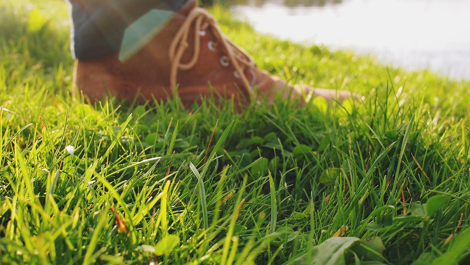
1. depth from camera for the green leaf @ column 369, row 249
Use m.
About 0.280 m
